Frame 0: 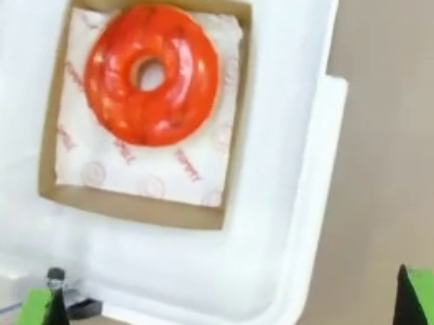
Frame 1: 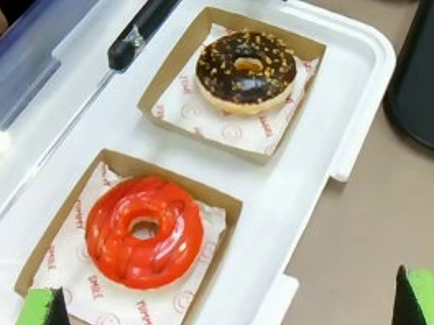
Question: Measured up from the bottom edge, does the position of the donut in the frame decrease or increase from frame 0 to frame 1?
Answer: decrease

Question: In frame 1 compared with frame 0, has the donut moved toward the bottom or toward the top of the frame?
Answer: toward the bottom

